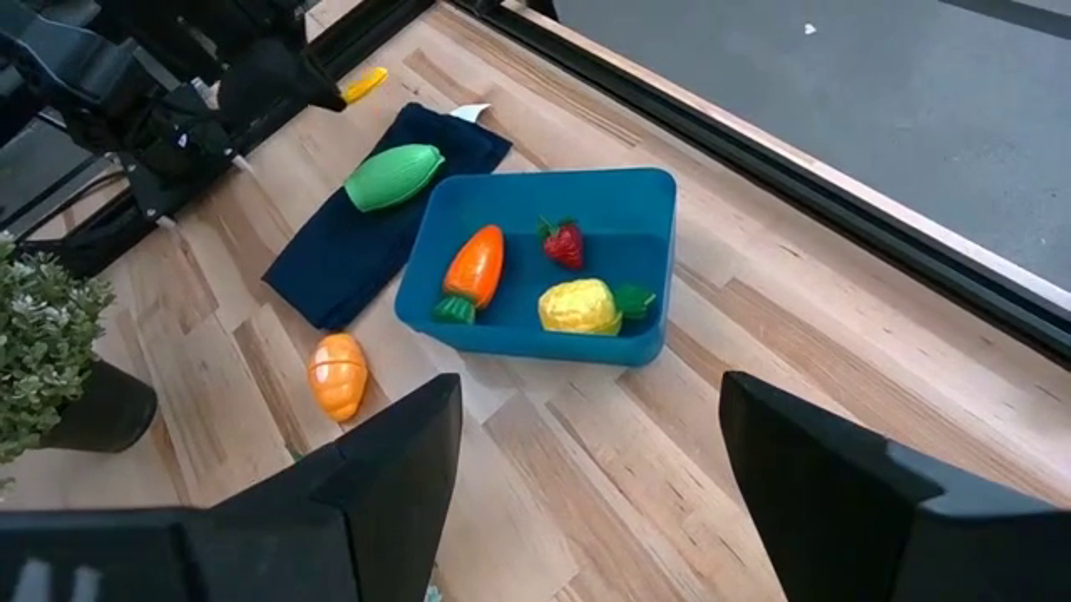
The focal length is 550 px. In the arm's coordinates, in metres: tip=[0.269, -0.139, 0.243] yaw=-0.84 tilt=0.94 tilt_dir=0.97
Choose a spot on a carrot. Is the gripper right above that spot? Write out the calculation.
Carrot: pixel (474, 270)
Going straight down, the gripper lands at: (697, 546)
Error right in the picture: about -0.135 m
Error up in the picture: about 0.192 m
Picture right, in the arm's axes = (cos(yaw), sin(yaw)) = (cos(-0.84), sin(-0.84)) = (0.667, -0.745)
Picture up, in the arm's axes = (-sin(yaw), cos(yaw)) = (0.745, 0.667)
Move = error right * picture right + error up * picture up = -0.135 * (0.667, -0.745) + 0.192 * (0.745, 0.667) = (0.053, 0.229) m
Target = tip + move = (0.269, -0.139) + (0.053, 0.229) = (0.322, 0.090) m
Length of the move = sqrt(0.053^2 + 0.229^2) = 0.235 m
Lined up (within 0.02 m)? 0.235 >= 0.02, so no
